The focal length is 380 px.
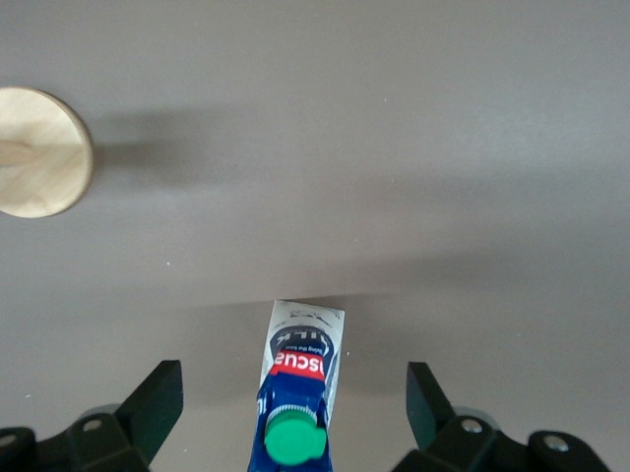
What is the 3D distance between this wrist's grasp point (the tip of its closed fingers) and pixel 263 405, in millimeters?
75

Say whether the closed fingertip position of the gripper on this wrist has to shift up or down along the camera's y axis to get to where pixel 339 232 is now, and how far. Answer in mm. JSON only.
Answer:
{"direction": "up", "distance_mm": 70}

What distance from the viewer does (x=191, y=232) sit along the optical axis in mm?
395

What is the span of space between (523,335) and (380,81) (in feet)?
1.019

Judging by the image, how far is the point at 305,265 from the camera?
1.316ft

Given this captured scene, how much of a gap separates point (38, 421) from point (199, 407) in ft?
0.607

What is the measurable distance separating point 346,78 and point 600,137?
26.1cm

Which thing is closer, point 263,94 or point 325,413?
point 325,413

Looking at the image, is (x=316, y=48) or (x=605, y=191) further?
(x=605, y=191)

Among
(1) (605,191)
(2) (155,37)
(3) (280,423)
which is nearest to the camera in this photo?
(3) (280,423)

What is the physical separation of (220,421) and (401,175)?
0.339 metres

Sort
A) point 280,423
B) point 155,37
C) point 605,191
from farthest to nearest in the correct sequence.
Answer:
point 605,191 → point 155,37 → point 280,423

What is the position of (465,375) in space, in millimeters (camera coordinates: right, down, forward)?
(164, 151, 423)

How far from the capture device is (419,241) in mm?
397

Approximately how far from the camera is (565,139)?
1.244ft

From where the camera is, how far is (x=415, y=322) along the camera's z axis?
1.353 feet

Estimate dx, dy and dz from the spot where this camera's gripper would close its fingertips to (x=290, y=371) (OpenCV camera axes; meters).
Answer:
(-0.007, 0.021, 0.076)

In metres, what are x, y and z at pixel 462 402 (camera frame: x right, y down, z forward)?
(0.163, 0.184, 0.430)

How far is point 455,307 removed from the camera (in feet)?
1.343

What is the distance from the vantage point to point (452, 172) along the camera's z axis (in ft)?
1.262

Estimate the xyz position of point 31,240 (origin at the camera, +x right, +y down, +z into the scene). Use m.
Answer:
(-0.300, 0.000, 0.396)

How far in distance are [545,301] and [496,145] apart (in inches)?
6.97

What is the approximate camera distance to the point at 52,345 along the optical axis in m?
0.417

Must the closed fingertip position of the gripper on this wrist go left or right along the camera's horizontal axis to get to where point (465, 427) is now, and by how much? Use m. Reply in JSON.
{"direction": "right", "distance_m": 0.051}

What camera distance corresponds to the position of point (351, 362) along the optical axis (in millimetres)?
420

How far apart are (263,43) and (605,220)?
39.1 centimetres
